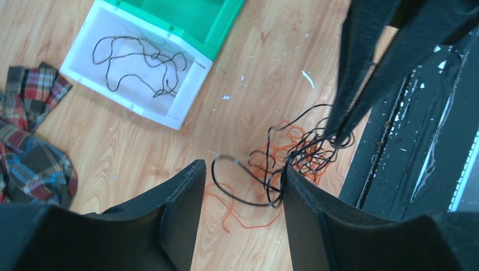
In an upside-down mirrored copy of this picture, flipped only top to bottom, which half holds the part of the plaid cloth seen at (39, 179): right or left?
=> left
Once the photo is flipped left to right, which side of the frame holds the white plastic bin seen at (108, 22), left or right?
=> right
